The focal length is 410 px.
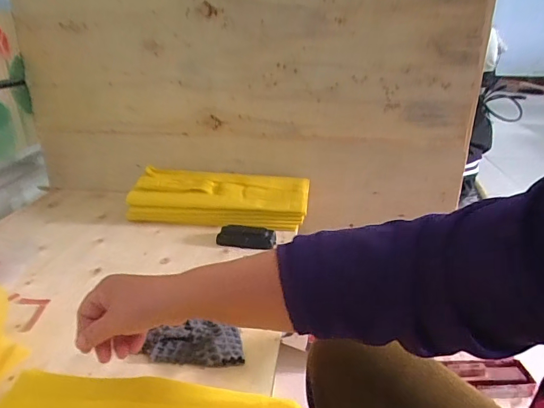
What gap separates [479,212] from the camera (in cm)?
29.5

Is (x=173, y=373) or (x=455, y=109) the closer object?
(x=173, y=373)

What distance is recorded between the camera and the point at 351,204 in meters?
0.956

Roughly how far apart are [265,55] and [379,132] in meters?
0.307

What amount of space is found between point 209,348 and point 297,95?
0.596 m

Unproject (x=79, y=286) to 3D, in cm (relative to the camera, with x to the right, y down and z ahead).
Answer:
(-31.5, 13.5, 66.3)

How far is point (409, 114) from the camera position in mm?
892

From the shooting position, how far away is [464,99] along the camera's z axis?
2.861ft

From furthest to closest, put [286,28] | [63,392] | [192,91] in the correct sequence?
[192,91], [286,28], [63,392]

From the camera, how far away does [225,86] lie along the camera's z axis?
943 mm

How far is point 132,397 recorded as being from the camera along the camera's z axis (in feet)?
1.319

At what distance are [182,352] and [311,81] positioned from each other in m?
0.627

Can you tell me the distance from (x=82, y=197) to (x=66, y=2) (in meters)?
0.455

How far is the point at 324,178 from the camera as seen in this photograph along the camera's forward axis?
94.7 cm

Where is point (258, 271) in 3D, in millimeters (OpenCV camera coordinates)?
(-13, 64, 386)

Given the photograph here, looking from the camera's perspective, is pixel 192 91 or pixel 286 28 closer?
pixel 286 28

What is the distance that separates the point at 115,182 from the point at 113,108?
18.5cm

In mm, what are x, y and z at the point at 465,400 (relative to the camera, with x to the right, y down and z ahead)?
(206, 210, 433)

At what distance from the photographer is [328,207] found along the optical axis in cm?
96.2

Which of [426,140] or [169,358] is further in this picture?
[426,140]

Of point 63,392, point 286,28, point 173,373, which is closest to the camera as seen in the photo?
point 63,392

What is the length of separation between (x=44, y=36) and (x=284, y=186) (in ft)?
2.088

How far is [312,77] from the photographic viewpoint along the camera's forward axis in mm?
892
